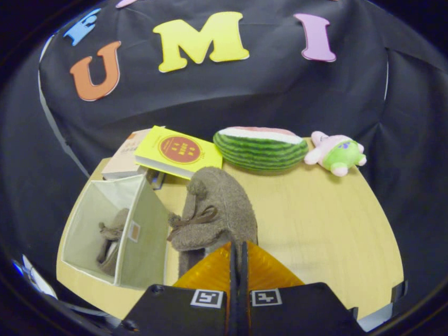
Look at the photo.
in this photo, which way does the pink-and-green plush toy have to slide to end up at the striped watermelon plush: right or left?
left

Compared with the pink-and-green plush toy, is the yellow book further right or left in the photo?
left

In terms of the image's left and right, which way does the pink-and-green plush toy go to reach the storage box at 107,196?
left

